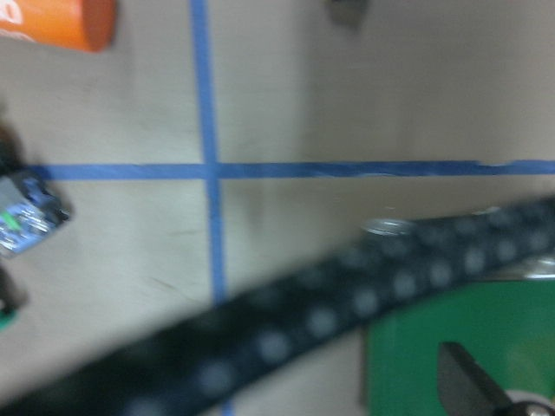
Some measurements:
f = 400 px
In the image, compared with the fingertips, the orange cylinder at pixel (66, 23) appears higher.
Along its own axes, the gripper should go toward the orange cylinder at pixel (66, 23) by 118 millimetres to the left and 144 millimetres up.
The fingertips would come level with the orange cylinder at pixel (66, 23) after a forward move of 52 millimetres.
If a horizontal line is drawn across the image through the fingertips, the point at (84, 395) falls below it.
